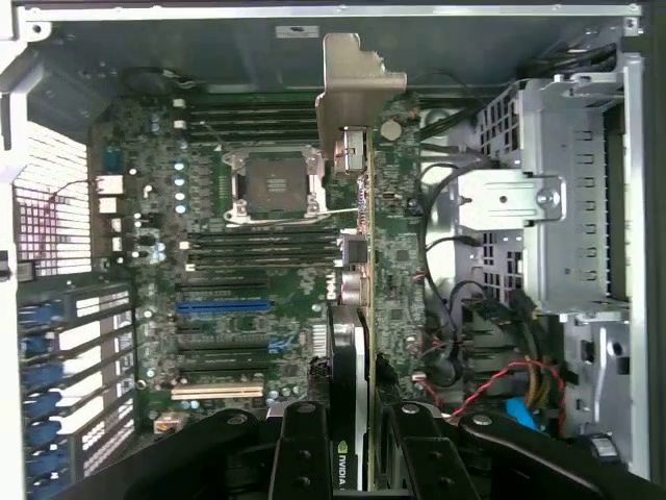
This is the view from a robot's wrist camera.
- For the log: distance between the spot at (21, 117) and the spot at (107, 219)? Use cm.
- 13.1cm
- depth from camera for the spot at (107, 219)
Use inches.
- 15.0in
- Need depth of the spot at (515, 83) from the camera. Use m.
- 0.337m
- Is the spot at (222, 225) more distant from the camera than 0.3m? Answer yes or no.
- Yes
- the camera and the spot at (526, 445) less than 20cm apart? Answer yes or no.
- Yes
